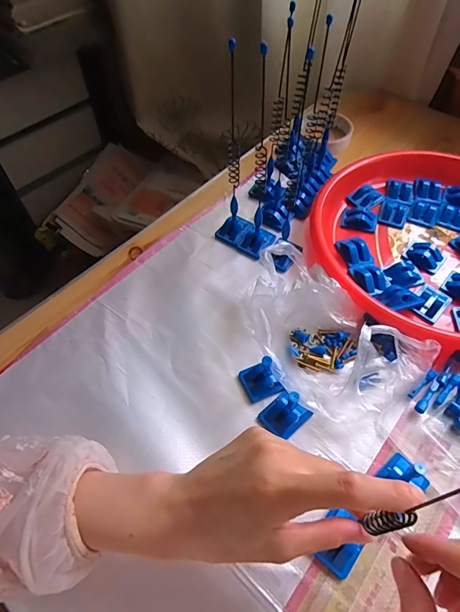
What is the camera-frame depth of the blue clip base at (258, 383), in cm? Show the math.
Edges: (263, 357), (279, 393)
Physical size across the line of sight ≈ 3.7 cm
Size in the image = √((279 - 263)² + (393 - 357)²) = 39 px
Focal length ≈ 390 px
Depth = focal length · physical size / size in the image = 390 · 3.7 / 39 = 37.0 cm
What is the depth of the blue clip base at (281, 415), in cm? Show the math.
Edges: (262, 427), (298, 393)
Physical size across the line of sight ≈ 4.4 cm
Size in the image = √((298 - 262)² + (427 - 393)²) = 50 px
Depth = focal length · physical size / size in the image = 390 · 4.4 / 50 = 34.3 cm
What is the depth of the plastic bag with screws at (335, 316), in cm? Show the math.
Edges: (249, 292), (406, 399)
Physical size across the line of sight ≈ 18.8 cm
Size in the image = √((406 - 249)² + (399 - 292)²) = 190 px
Depth = focal length · physical size / size in the image = 390 · 18.8 / 190 = 38.6 cm
